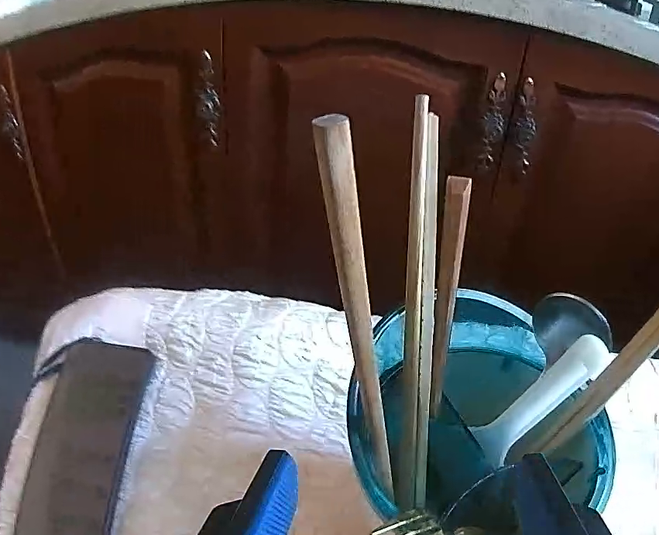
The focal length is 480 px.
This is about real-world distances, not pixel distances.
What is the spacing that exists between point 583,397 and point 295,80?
0.565 metres

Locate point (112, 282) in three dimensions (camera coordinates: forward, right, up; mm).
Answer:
(896, -438, -16)

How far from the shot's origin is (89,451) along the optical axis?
277 mm

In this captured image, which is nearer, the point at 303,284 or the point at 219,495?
the point at 219,495

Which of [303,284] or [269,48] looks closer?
[269,48]

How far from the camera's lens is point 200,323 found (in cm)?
33.3

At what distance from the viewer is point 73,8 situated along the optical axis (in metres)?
0.566

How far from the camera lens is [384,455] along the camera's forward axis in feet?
0.596

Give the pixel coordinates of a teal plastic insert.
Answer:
(480,419)

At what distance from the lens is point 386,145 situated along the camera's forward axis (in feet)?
2.182

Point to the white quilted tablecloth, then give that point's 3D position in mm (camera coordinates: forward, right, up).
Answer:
(271,372), at (313, -40, -69)

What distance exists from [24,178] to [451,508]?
0.913 meters

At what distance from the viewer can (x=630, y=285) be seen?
72.0cm

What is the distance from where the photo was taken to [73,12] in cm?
56.9

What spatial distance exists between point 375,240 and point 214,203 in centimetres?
26.8

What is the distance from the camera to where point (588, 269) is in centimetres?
71.9

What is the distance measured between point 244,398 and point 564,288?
0.642 m

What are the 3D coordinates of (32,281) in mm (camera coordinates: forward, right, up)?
(929, -673, 0)

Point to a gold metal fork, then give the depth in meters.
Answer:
[410, 531], 0.147 meters
